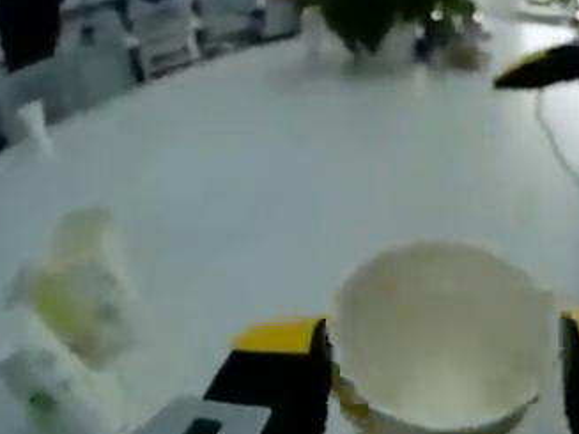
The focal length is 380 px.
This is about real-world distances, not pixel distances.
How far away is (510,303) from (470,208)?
0.851 ft

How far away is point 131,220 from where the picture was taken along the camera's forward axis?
0.41 metres

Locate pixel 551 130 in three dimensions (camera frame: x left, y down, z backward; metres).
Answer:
(-0.363, -0.118, -0.426)

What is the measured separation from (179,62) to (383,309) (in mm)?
2994

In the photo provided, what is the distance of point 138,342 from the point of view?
0.868ft

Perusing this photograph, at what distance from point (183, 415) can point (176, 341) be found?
0.20 meters

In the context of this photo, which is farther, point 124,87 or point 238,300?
point 124,87

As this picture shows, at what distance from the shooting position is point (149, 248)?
358 mm

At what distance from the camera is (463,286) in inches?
3.93

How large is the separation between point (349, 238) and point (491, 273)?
0.742 feet

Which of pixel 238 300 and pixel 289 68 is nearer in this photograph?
pixel 238 300

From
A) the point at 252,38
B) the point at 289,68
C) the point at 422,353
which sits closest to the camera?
the point at 422,353

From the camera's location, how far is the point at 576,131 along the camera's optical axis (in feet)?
1.34

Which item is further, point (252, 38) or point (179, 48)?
point (179, 48)

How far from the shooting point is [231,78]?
876 mm

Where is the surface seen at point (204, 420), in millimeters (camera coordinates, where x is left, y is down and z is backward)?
(22, 44, -73)

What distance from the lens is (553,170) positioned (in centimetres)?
34.5

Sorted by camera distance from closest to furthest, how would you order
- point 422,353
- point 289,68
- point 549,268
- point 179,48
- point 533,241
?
point 422,353, point 549,268, point 533,241, point 289,68, point 179,48

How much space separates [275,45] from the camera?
124.3 centimetres

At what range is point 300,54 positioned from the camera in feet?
3.42

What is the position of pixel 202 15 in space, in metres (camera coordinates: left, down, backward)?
(0.807, -1.499, -2.658)

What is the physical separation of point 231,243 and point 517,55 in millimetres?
916

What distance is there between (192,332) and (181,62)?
2.85 meters
